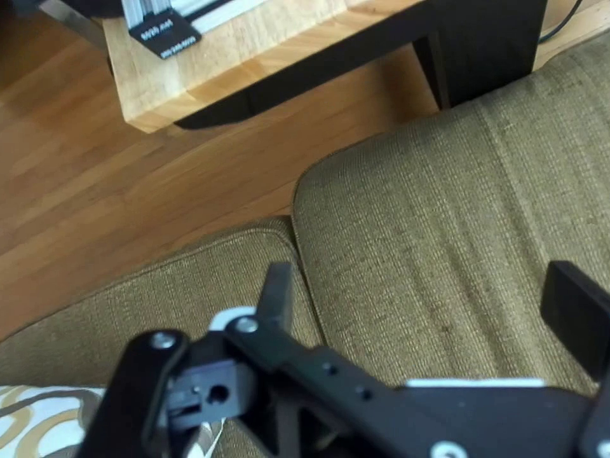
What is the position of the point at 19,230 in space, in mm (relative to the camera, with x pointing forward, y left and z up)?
(1465, 867, -5)

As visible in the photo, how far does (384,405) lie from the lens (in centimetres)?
8.0

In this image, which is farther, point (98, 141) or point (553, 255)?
point (98, 141)

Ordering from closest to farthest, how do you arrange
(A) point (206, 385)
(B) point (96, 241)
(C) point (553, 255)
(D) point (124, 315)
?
(A) point (206, 385)
(C) point (553, 255)
(D) point (124, 315)
(B) point (96, 241)

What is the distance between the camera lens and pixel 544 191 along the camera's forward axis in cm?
47.5

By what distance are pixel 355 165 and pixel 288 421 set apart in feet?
1.595

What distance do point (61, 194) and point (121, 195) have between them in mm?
220

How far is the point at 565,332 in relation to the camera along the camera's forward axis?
141 millimetres

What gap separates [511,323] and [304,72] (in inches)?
12.66

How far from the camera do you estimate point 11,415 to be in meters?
0.539

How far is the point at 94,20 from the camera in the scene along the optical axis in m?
0.399

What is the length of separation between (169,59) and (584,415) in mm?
362

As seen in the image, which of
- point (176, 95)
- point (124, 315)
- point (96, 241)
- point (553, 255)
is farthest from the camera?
point (96, 241)

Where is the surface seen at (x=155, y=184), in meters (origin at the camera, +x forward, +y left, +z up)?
(1.298, 0.408, 0.123)

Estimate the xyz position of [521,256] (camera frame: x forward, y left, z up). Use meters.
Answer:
(0.475, -0.225, -0.028)

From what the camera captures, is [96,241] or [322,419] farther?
[96,241]

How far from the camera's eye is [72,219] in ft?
4.569

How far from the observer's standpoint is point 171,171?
1284mm

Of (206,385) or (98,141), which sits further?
(98,141)

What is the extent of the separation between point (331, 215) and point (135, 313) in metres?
0.310

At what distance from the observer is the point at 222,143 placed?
1235 mm

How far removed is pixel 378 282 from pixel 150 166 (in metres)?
0.964

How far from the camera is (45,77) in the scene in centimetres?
149.7
